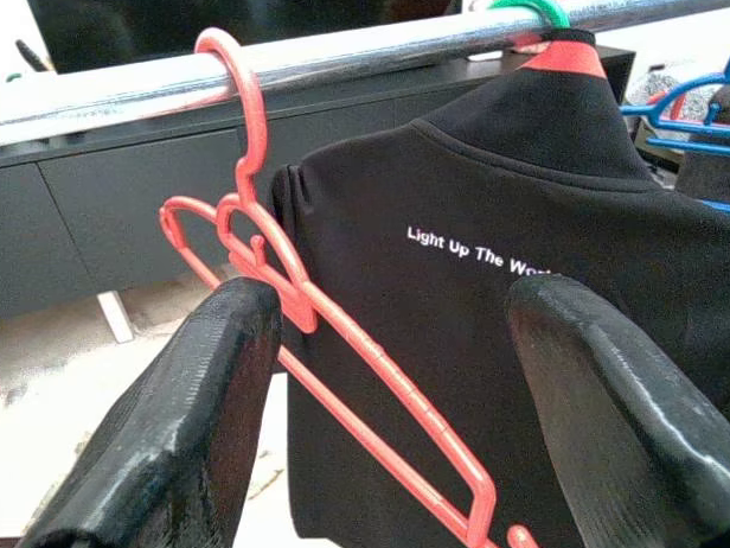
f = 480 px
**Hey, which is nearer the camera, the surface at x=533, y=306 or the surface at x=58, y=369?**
The surface at x=533, y=306.

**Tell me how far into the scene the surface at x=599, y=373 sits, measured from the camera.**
Approx. 68 millimetres.

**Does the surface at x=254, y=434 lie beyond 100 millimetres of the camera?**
Nope.

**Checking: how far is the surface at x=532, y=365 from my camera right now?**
Approx. 92 millimetres.

